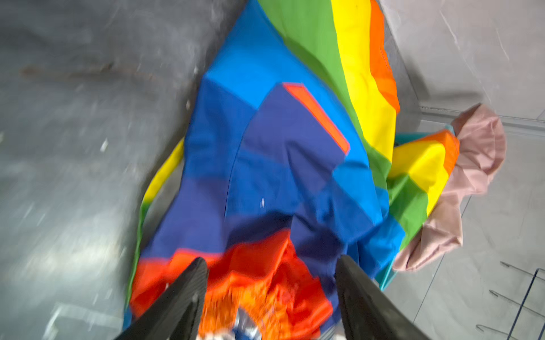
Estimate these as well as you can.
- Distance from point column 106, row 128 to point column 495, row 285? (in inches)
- 34.1 in
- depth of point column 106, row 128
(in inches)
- 4.6 in
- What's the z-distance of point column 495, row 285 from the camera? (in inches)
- 20.1 in
